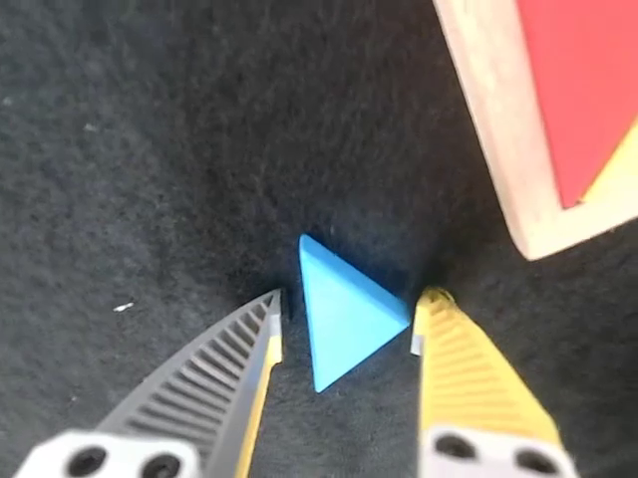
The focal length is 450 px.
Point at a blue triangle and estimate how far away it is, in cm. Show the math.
Pixel: (355, 316)
Edge pixels: (307, 314), (404, 302)
Apparent size = sqrt((404 - 307)^2 + (314 - 302)^2) = 98 px
Physical size: about 2.7 cm
Depth = focal length * physical size / apparent size = 450 * 2.7 / 98 = 12.4 cm
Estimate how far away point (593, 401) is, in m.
0.150
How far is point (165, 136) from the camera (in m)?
0.101
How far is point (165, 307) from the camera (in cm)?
12.4
